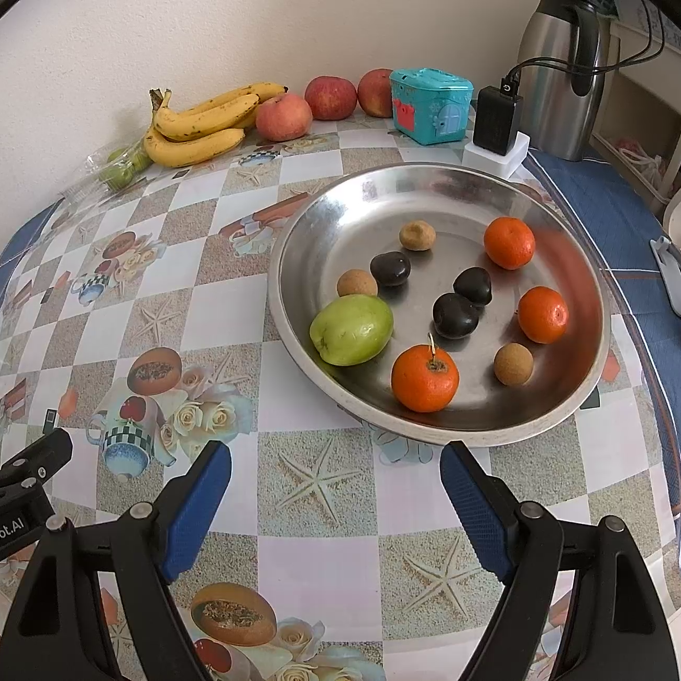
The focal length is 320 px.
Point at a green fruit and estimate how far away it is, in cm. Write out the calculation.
Pixel: (353, 327)
Edge pixels: (316, 349), (389, 308)
Span in the image = sqrt((389 - 316)**2 + (349 - 308)**2) = 84 px
True span ~ 4.6 cm
Distance = focal length * true span / span in the image = 320 * 4.6 / 84 = 17.5 cm
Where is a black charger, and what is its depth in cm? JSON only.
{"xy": [498, 107], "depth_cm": 19.6}
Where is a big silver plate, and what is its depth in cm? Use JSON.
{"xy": [353, 223], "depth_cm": 24.3}
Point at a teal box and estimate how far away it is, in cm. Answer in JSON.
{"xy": [432, 100], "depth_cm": 24.6}
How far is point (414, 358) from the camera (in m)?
0.16
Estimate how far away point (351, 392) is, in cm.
16.3
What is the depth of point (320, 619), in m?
0.13
